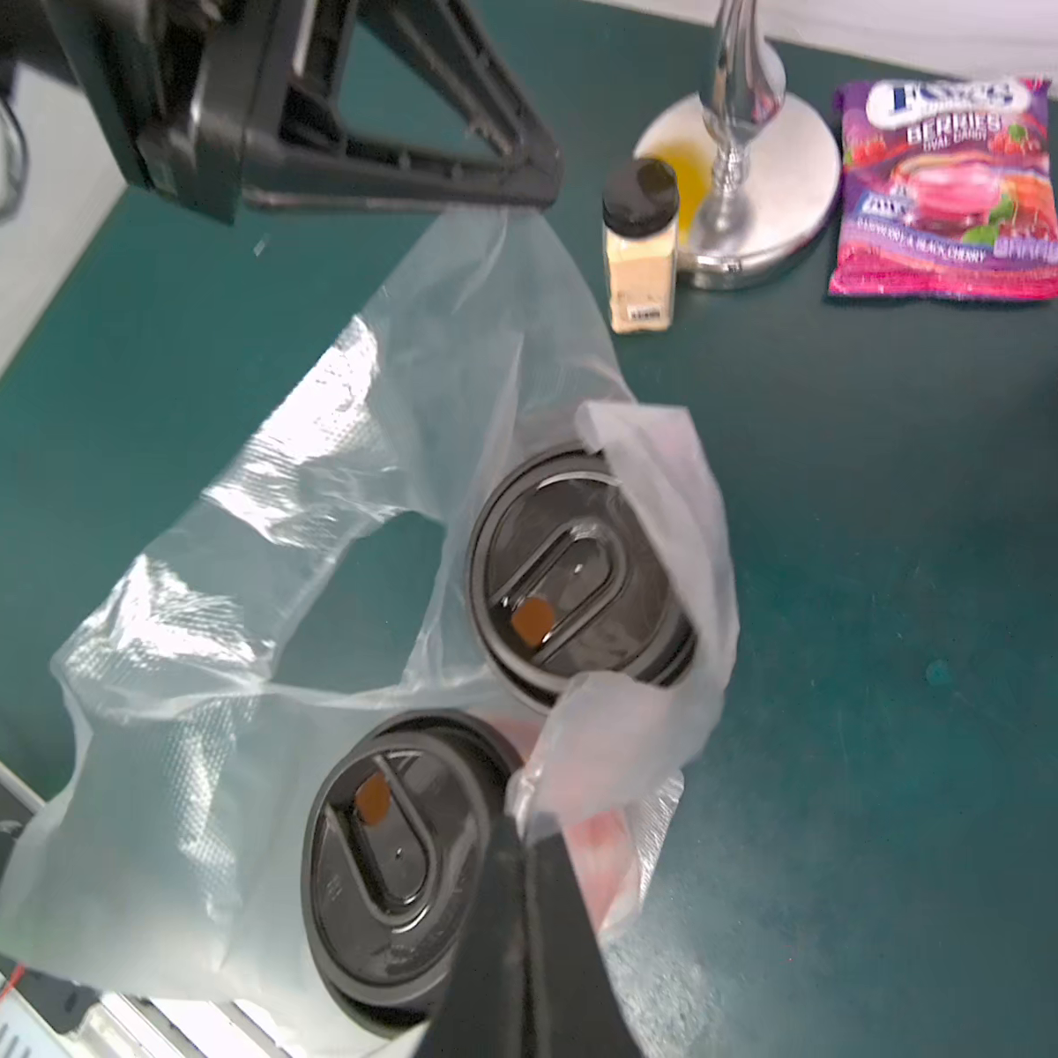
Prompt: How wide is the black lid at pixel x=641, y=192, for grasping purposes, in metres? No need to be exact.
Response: 0.04 m

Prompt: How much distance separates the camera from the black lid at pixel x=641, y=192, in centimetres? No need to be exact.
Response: It's 33 cm away.

